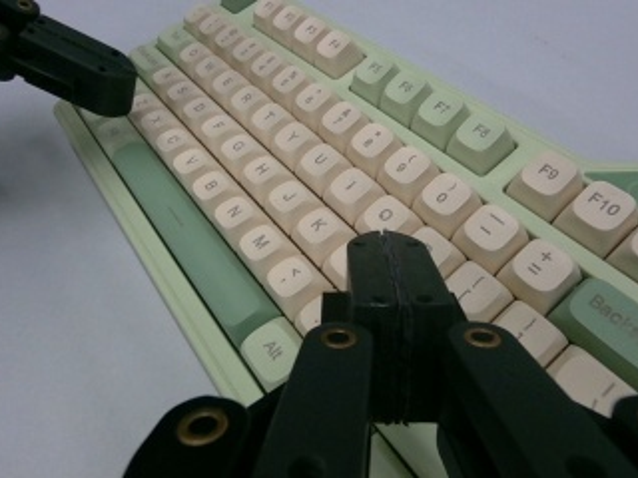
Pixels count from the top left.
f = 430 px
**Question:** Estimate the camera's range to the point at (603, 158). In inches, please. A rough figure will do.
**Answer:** about 7 in

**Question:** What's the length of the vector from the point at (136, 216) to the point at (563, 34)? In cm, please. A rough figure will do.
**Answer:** about 24 cm

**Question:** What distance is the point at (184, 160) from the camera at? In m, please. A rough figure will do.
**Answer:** about 0.19 m

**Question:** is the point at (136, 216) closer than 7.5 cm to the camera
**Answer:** nope

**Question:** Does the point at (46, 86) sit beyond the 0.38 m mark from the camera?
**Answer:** nope

